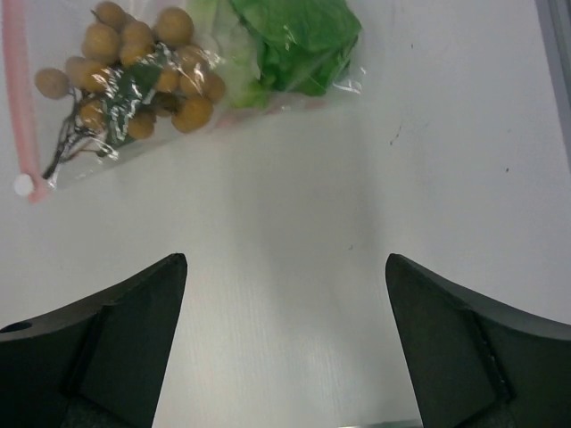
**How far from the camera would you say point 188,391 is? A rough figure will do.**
38 centimeters.

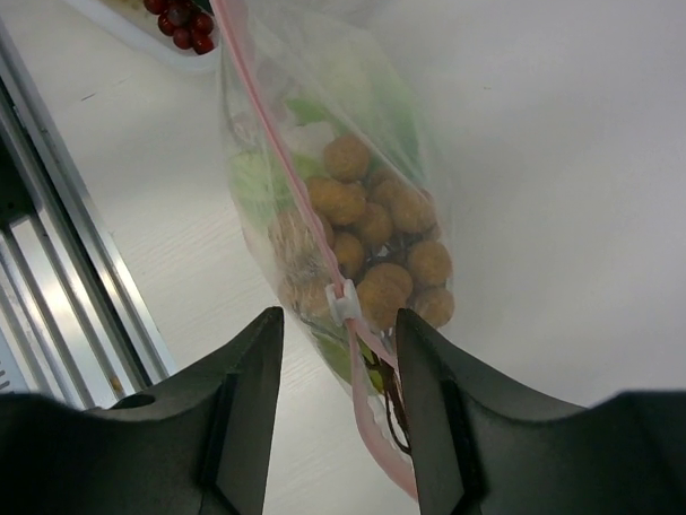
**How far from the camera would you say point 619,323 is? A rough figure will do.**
41 centimeters.

